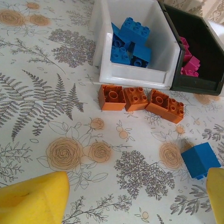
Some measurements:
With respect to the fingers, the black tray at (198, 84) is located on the right.
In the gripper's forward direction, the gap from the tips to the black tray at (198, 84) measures 249 mm.
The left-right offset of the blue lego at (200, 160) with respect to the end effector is 88 mm to the right.
